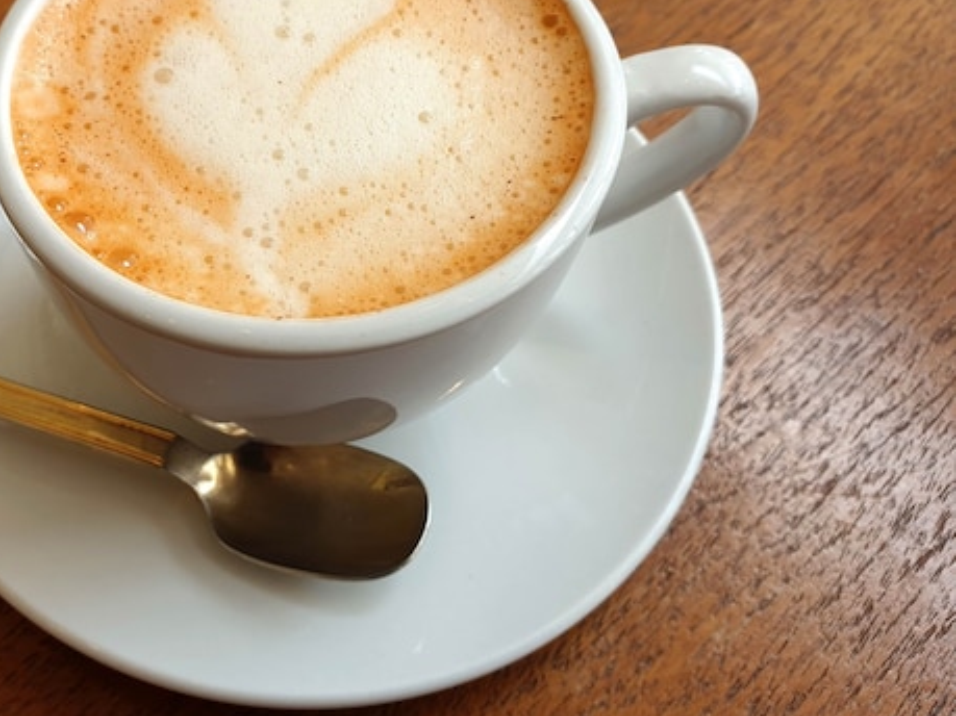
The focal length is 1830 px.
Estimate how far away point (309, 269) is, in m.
0.291
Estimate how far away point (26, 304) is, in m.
0.347
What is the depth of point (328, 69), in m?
0.312
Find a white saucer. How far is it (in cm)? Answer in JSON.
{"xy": [480, 465], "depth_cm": 32.5}
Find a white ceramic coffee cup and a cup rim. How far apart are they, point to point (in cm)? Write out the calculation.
White ceramic coffee cup: at (407, 334), depth ≈ 27.8 cm
Cup rim: at (342, 325), depth ≈ 27.7 cm
Difference across the image ≈ 1.0 cm
Depth difference = 27.8 - 27.7 = 0.1 cm
Distance = √(difference across the image² + depth difference²) = √(1.0² + 0.1²) = 1.0 cm
